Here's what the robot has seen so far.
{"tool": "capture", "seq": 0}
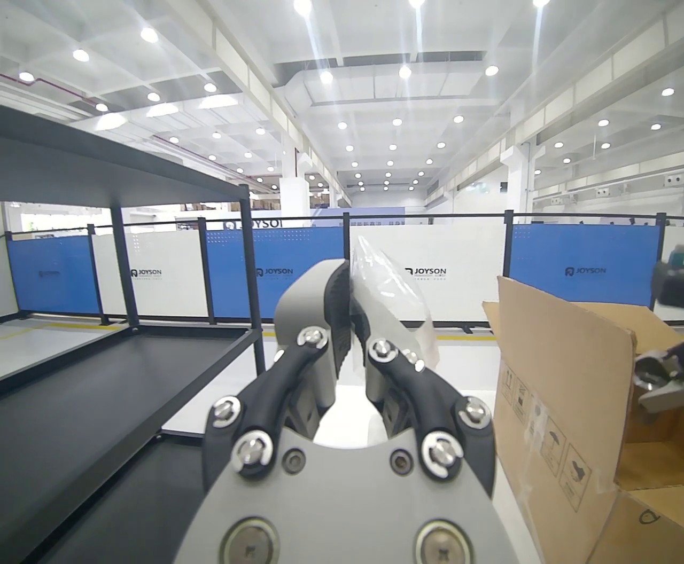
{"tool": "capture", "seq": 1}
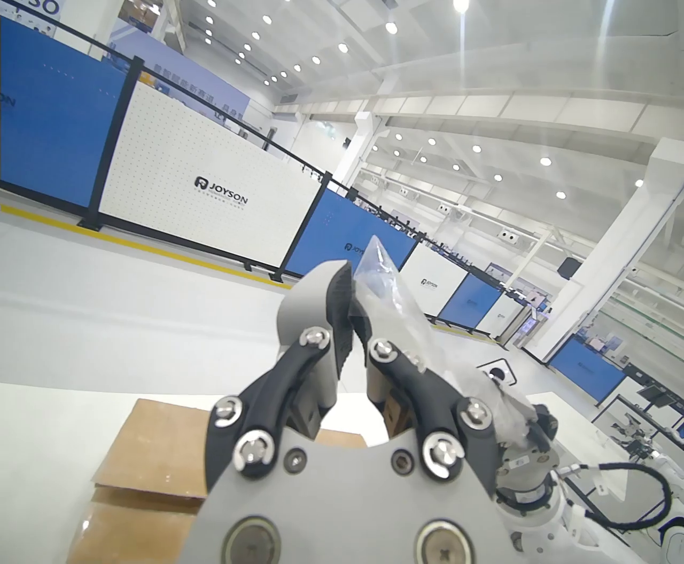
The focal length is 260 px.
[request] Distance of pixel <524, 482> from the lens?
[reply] 0.23 m
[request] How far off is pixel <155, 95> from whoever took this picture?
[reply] 1.53 m
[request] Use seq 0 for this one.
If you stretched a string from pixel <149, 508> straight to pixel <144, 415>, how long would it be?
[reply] 0.43 m
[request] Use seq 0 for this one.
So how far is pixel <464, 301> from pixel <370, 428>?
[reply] 2.22 m
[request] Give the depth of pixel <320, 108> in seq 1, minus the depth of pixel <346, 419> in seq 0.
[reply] 7.79 m
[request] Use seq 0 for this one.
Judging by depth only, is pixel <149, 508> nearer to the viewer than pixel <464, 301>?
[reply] Yes
